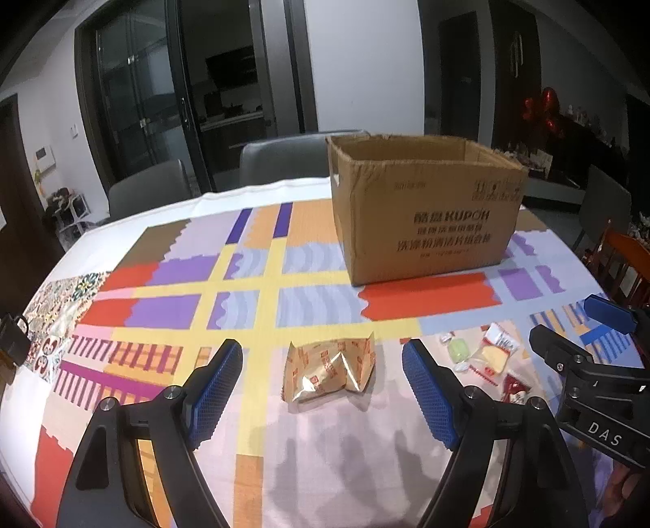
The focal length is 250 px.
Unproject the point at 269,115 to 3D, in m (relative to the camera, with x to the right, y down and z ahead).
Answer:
(-0.326, -1.008, 1.311)

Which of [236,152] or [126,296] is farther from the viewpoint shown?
[236,152]

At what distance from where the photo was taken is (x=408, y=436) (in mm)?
170

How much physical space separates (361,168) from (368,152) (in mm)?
151

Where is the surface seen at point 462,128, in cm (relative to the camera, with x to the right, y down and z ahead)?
(170.1, -179.5, 228.4)

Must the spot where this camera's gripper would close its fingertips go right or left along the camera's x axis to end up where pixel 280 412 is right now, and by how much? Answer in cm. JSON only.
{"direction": "left", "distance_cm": 3.7}

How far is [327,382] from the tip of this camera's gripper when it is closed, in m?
0.08

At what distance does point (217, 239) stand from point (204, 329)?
0.691ft

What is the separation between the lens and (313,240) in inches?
15.43

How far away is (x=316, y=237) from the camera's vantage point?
0.40 metres

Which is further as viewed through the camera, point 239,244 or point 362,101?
point 362,101

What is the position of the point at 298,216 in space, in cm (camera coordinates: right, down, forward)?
(-4.4, -11.2, 46.0)

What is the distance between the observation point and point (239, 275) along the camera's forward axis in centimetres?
34.7

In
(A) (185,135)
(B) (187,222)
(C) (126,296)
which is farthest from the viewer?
(A) (185,135)

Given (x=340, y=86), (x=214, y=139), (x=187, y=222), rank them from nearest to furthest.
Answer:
(x=187, y=222)
(x=340, y=86)
(x=214, y=139)

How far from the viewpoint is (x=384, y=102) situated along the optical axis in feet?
3.48

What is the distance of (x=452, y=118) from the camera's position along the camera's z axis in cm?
243.7

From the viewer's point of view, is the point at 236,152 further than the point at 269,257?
Yes

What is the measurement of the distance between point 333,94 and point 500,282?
122.1 centimetres

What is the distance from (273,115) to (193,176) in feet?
2.14

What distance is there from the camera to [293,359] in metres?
0.22

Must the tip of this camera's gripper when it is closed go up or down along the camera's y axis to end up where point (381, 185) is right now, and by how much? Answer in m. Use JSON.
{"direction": "up", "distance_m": 0.119}

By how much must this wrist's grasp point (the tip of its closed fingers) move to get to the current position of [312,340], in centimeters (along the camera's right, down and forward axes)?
(-1.0, 3.2, 12.5)

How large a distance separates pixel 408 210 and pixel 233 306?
0.23m

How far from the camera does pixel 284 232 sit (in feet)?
1.38

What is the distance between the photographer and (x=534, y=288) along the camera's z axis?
266mm

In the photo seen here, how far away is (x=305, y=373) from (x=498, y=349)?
0.646ft
